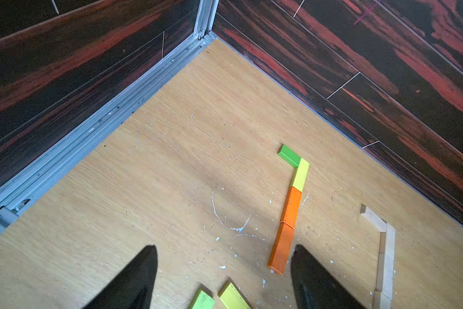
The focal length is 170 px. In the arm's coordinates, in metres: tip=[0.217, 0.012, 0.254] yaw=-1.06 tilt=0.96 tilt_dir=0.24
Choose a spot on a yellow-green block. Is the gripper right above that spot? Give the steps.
Yellow-green block: pixel (228, 294)
Going straight down, the gripper lands at: (170, 246)
Error right in the picture ≈ 0.109 m
Error up in the picture ≈ -0.073 m
Picture right, in the arm's axes = (cos(yaw), sin(yaw)) = (cos(-1.06), sin(-1.06)) = (0.489, -0.872)
Picture up, in the arm's axes = (-sin(yaw), cos(yaw)) = (0.872, 0.489)
Move = error right · picture right + error up · picture up = 0.109 · (0.489, -0.872) + (-0.073) · (0.872, 0.489) = (-0.010, -0.131) m
Target = tip + move = (0.217, 0.012) + (-0.010, -0.131) = (0.207, -0.119) m
Length of the move = √((-0.010)² + (-0.131)²) = 0.131 m
Lined up (within 0.02 m)? 0.131 ≥ 0.02, so no
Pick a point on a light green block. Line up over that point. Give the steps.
Light green block: pixel (289, 156)
Going straight down, the gripper lands at: (170, 246)
Error right in the picture ≈ 0.283 m
Error up in the picture ≈ 0.198 m
Picture right, in the arm's axes = (cos(yaw), sin(yaw)) = (cos(-1.06), sin(-1.06)) = (0.489, -0.872)
Picture up, in the arm's axes = (-sin(yaw), cos(yaw)) = (0.872, 0.489)
Move = error right · picture right + error up · picture up = 0.283 · (0.489, -0.872) + 0.198 · (0.872, 0.489) = (0.311, -0.150) m
Target = tip + move = (0.217, 0.012) + (0.311, -0.150) = (0.528, -0.138) m
Length of the move = √(0.311² + (-0.150)²) = 0.345 m
Already lined up (within 0.02 m)? 0.345 ≥ 0.02, so no
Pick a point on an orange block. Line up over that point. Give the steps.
Orange block: pixel (279, 256)
Going straight down, the gripper lands at: (170, 246)
Error right in the picture ≈ 0.215 m
Error up in the picture ≈ -0.020 m
Picture right, in the arm's axes = (cos(yaw), sin(yaw)) = (cos(-1.06), sin(-1.06)) = (0.489, -0.872)
Picture up, in the arm's axes = (-sin(yaw), cos(yaw)) = (0.872, 0.489)
Move = error right · picture right + error up · picture up = 0.215 · (0.489, -0.872) + (-0.020) · (0.872, 0.489) = (0.088, -0.197) m
Target = tip + move = (0.217, 0.012) + (0.088, -0.197) = (0.305, -0.185) m
Length of the move = √(0.088² + (-0.197)²) = 0.216 m
Already lined up (within 0.02 m)? 0.216 ≥ 0.02, so no
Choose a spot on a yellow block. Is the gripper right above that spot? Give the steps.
Yellow block: pixel (298, 180)
Going straight down, the gripper lands at: (170, 246)
Error right in the picture ≈ 0.297 m
Error up in the picture ≈ 0.136 m
Picture right, in the arm's axes = (cos(yaw), sin(yaw)) = (cos(-1.06), sin(-1.06)) = (0.489, -0.872)
Picture up, in the arm's axes = (-sin(yaw), cos(yaw)) = (0.872, 0.489)
Move = error right · picture right + error up · picture up = 0.297 · (0.489, -0.872) + 0.136 · (0.872, 0.489) = (0.264, -0.192) m
Target = tip + move = (0.217, 0.012) + (0.264, -0.192) = (0.481, -0.180) m
Length of the move = √(0.264² + (-0.192)²) = 0.326 m
Lined up (within 0.02 m)? 0.326 ≥ 0.02, so no
